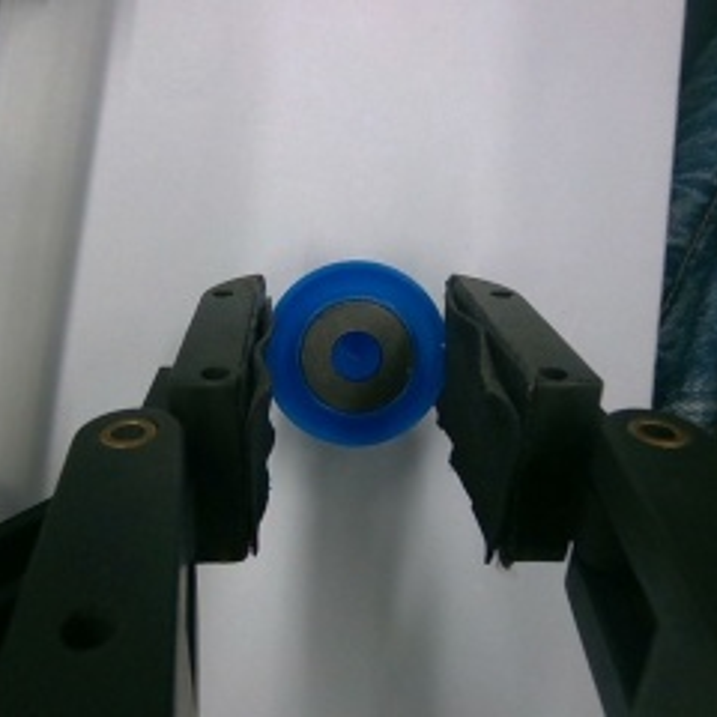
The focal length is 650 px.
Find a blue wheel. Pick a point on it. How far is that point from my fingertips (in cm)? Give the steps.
Where the fingertips would meet: at (342, 330), depth ≈ 10.8 cm
Blue wheel: at (354, 359), depth ≈ 9.6 cm
Forward = object depth − fingertip depth = 9.6 − 10.8 = -1.2 cm
Right of the fingertips ≈ 0.1 cm
Down from the fingertips ≈ 0.5 cm
Distance = √(forward² + right² + down²) = √((-1.2)² + 0.1² + 0.5²) = 1.3 cm
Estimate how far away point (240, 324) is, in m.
0.089
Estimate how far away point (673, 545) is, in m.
0.057
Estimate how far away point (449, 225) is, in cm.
12.5
